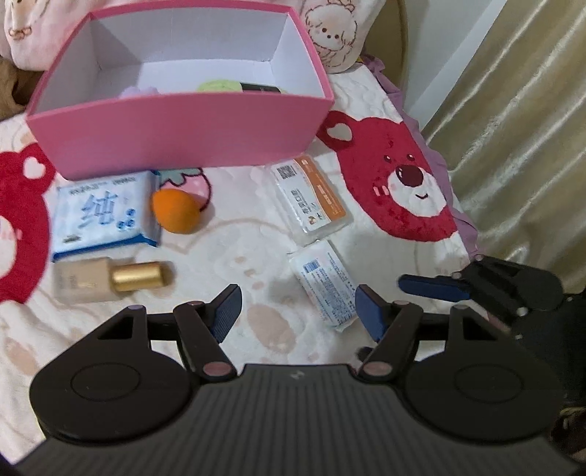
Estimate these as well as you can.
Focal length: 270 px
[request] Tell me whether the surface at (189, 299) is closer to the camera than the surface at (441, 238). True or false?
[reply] True
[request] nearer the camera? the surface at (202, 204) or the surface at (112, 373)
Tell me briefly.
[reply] The closer one is the surface at (112, 373).
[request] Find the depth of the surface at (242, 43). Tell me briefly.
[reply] I'd say 0.327 meters.
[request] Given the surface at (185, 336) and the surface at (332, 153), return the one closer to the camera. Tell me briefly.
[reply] Should be the surface at (185, 336).
